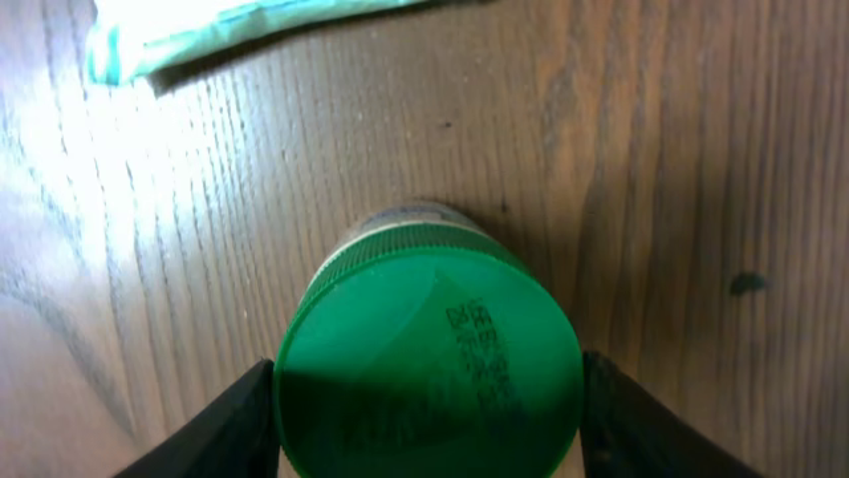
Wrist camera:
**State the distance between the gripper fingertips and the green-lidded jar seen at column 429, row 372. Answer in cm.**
Looks like 1.6 cm.

